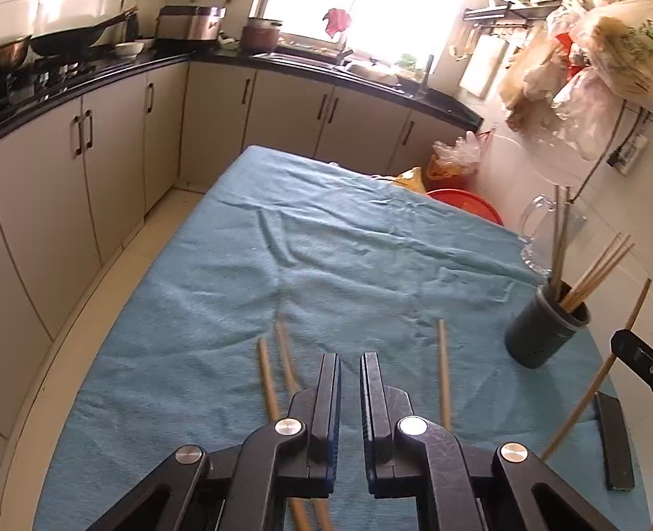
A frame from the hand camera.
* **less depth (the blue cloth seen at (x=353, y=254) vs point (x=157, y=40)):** blue cloth seen at (x=353, y=254)
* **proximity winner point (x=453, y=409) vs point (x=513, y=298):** point (x=453, y=409)
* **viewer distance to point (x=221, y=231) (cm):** 39
